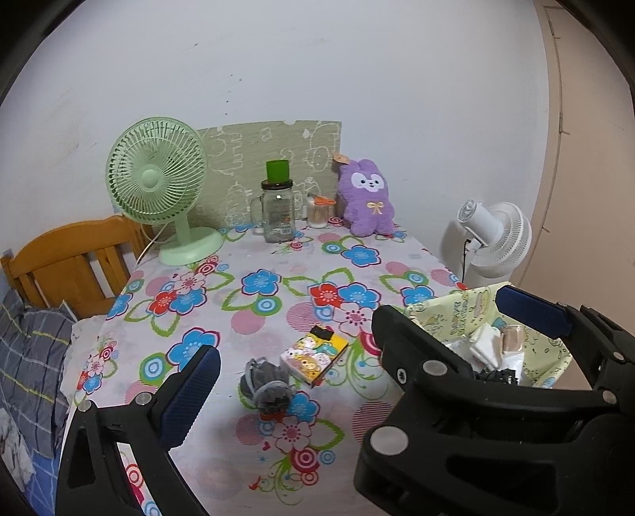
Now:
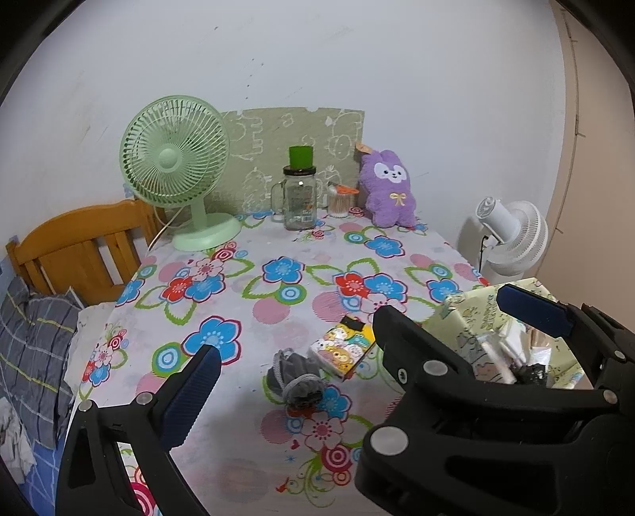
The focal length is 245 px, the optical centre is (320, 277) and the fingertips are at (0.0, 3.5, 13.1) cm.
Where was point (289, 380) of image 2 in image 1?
[259, 387]
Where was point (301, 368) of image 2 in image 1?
[271, 375]
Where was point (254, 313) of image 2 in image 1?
[232, 324]
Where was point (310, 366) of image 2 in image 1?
[278, 373]
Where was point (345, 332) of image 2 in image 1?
[314, 341]
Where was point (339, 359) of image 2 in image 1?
[306, 366]
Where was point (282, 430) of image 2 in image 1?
[255, 433]
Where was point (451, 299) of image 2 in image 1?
[412, 308]
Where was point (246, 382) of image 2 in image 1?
[223, 389]
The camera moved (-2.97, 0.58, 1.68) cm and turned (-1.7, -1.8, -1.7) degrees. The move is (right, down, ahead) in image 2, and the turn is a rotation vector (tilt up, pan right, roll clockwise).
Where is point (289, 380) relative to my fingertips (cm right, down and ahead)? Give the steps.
Match in image 1: (259, 387)
Lens distortion: too large to triangulate
Depth by eye ≈ 21.9 cm
Right of the camera ≈ -2.9 cm
Down from the camera ≈ 9.9 cm
From the fingertips = (right, down, depth) - fingertips = (-2.9, 9.9, 21.9) - (0.0, 3.5, 13.1) = (-2.9, 6.4, 8.8) cm
Between the fingers? no
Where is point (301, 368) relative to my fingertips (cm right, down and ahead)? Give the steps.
Match in image 1: (271, 375)
Lens distortion: too large to triangulate
Depth by eye ≈ 23.2 cm
Right of the camera ≈ -1.8 cm
Down from the camera ≈ 9.0 cm
From the fingertips = (right, down, depth) - fingertips = (-1.8, 9.0, 23.2) - (0.0, 3.5, 13.1) = (-1.8, 5.5, 10.1) cm
Between the fingers? no
